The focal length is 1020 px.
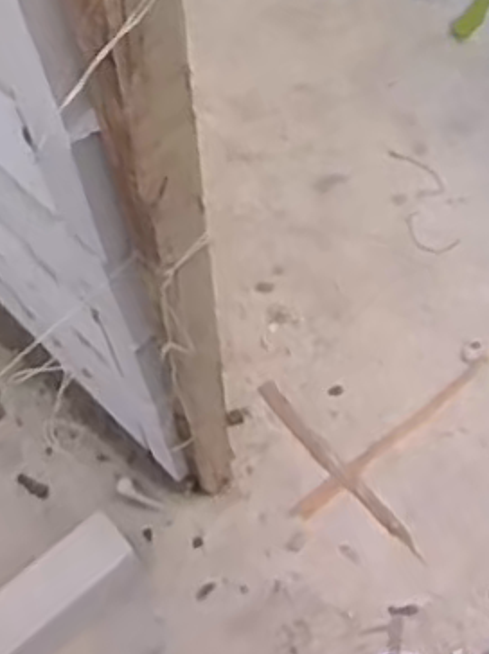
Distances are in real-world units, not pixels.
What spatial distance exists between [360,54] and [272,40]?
170mm

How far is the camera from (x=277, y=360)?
1638mm

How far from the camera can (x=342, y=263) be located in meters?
1.715

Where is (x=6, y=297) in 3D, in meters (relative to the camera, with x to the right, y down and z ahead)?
(-0.346, -0.044, 1.493)

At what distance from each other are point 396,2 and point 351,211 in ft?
1.571

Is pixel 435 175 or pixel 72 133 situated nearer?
pixel 72 133

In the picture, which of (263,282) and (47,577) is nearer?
(47,577)

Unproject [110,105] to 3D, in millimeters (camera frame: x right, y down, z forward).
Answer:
(-82, -135, 613)

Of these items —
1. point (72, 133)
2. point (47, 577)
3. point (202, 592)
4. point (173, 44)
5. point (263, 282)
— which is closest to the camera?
point (173, 44)

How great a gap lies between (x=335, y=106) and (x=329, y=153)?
0.307 feet

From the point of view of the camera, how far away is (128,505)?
1.531 m

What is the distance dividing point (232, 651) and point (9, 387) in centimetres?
50.5

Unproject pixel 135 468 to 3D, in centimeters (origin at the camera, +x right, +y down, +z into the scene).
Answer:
(-16.1, 20.4, 156.0)

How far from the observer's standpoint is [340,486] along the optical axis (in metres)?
1.569

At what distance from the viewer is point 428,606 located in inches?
59.52

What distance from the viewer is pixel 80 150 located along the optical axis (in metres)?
0.677

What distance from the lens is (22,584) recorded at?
134.8cm

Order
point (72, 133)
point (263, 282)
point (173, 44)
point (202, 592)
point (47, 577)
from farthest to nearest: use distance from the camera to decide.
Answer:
point (263, 282) → point (202, 592) → point (47, 577) → point (72, 133) → point (173, 44)

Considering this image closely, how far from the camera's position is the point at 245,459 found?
158.3 centimetres

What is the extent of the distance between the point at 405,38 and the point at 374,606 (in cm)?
100.4

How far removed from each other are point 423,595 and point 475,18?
1042 mm

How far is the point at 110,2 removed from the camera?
1.658ft

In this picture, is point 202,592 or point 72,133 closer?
point 72,133
